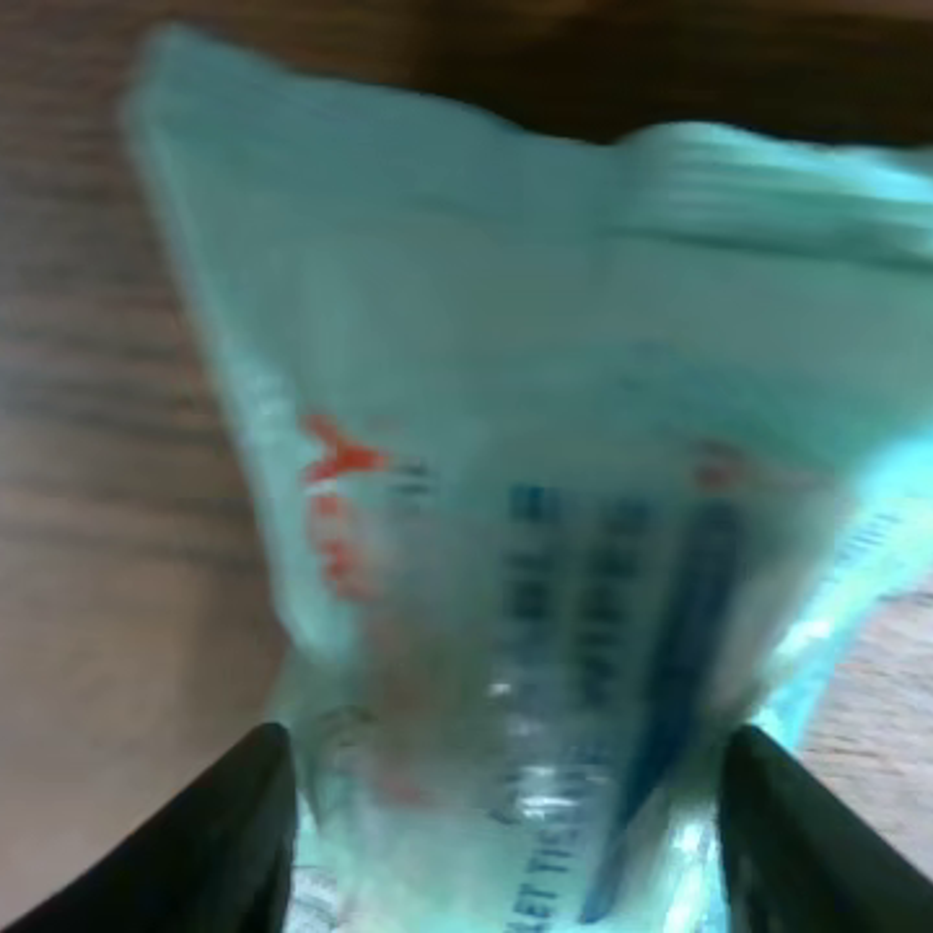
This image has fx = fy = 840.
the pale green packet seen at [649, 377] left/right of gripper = right
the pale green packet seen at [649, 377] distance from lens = 8cm
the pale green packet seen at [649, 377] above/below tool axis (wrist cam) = 5cm up
